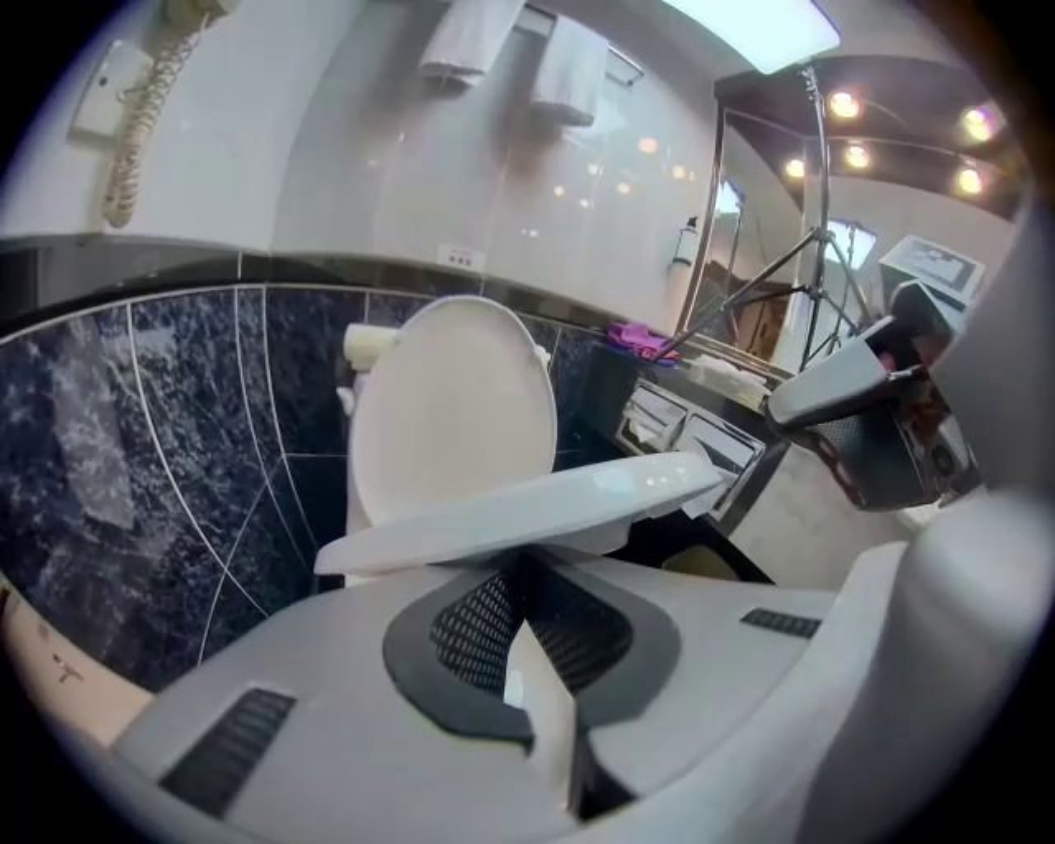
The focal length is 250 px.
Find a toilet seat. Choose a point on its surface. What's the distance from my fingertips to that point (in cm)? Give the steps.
Where the fingertips would meet: at (541, 533), depth ~ 11.0 cm
Toilet seat: at (543, 511), depth ~ 8.4 cm
Ahead = object depth - fingertip depth = 8.4 - 11.0 = -2.6 cm
Right of the fingertips ~ -0.2 cm
Down from the fingertips ~ -2.1 cm
Straight-line distance = sqrt(ahead**2 + right**2 + down**2) = sqrt((-2.6)**2 + (-0.2)**2 + (-2.1)**2) = 3.3 cm
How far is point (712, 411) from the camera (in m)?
0.400
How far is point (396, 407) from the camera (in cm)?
35.0
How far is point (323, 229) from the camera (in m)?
0.336
